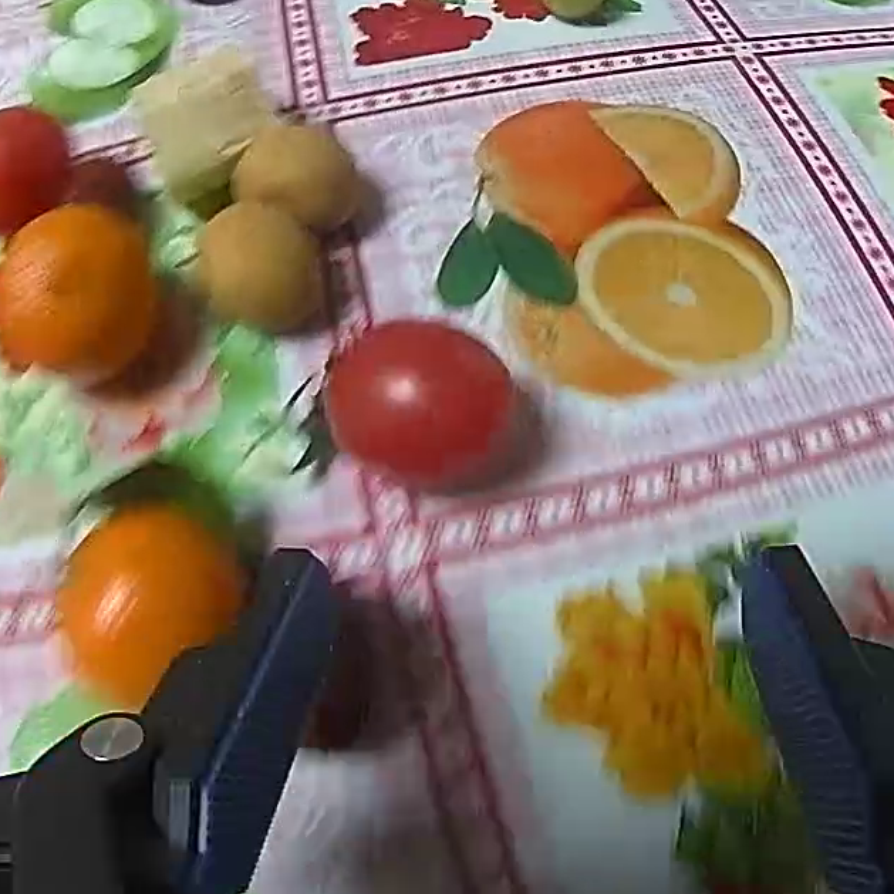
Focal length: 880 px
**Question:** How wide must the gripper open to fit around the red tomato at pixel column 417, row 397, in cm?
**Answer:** 3.3

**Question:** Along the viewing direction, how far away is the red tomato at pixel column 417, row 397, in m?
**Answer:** 0.143

